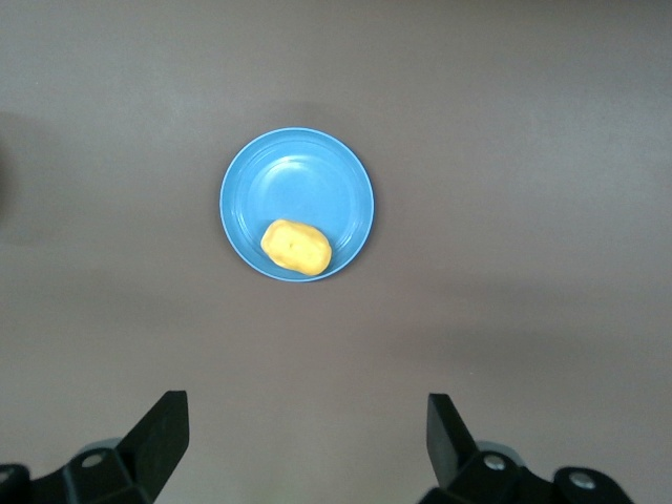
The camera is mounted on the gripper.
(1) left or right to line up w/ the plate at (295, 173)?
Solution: left
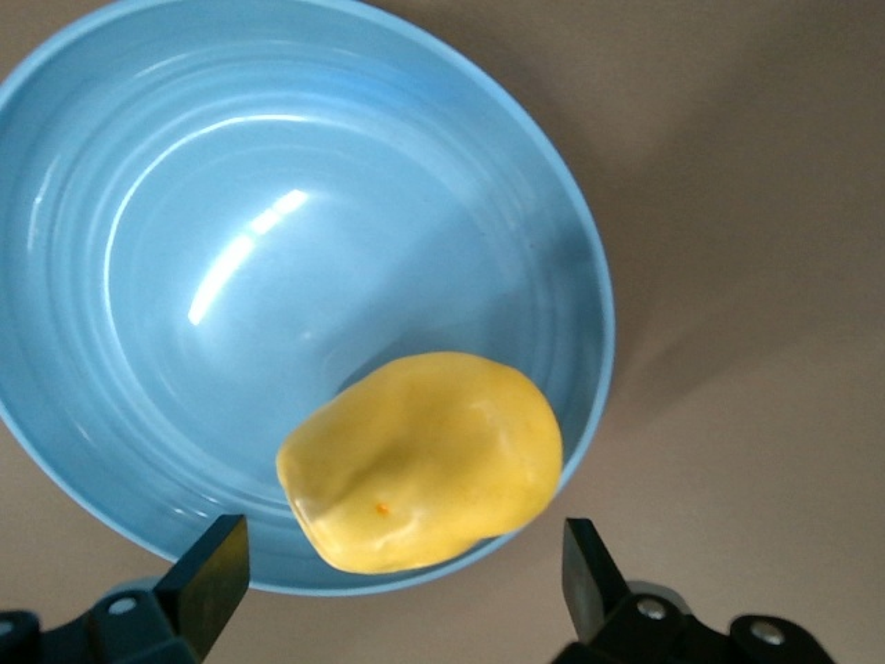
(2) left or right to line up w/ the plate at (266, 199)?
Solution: left
